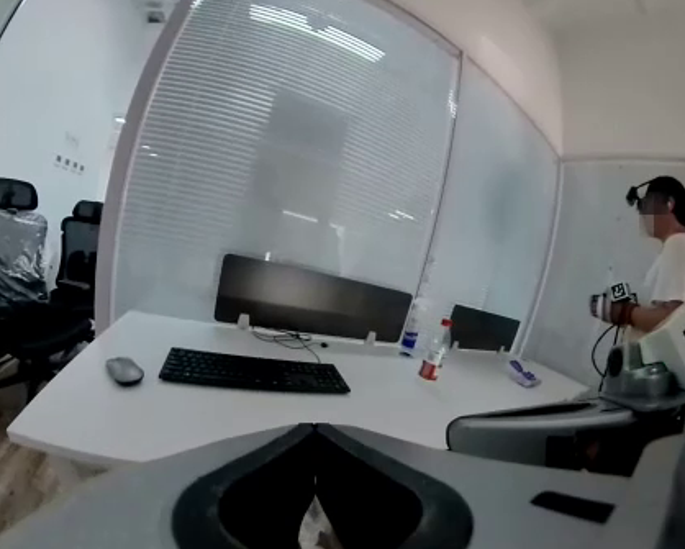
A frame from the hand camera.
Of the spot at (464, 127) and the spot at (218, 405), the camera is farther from the spot at (464, 127).
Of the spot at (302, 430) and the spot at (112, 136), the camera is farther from the spot at (112, 136).
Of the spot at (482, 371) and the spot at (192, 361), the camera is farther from the spot at (482, 371).
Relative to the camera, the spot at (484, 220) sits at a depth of 127.9 centimetres.
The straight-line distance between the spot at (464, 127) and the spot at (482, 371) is 121.7 centimetres.
